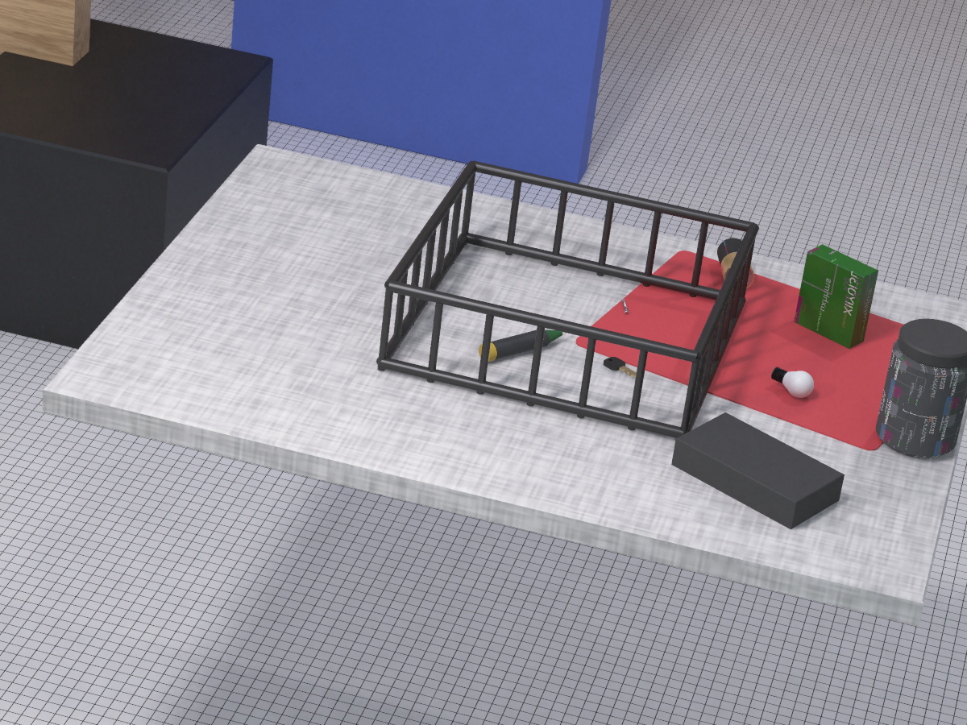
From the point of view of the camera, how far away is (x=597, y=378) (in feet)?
8.756

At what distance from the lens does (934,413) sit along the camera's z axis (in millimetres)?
2567

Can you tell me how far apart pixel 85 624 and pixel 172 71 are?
3.365 feet

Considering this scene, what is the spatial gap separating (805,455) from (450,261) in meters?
0.493

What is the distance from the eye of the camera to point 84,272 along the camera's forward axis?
12.536ft

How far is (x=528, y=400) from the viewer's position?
2598 mm

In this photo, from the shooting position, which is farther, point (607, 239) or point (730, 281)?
point (607, 239)

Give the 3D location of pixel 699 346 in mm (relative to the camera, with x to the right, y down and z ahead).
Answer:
(205, -15, 2538)

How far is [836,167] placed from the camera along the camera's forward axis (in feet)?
15.521

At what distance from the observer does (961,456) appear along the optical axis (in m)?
3.904

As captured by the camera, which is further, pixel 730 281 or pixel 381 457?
pixel 730 281

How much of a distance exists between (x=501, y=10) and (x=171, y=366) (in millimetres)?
1946

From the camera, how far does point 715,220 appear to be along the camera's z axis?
278.7 cm

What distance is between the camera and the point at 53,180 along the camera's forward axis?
3.763m

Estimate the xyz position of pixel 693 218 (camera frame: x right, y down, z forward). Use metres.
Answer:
(0.220, -0.151, 2.793)

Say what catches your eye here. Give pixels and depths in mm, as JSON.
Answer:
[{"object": "marker", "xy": [518, 344], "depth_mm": 2677}, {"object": "box", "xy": [757, 470], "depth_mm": 2491}]

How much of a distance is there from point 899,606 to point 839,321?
0.461 metres

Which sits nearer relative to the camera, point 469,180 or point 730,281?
point 730,281
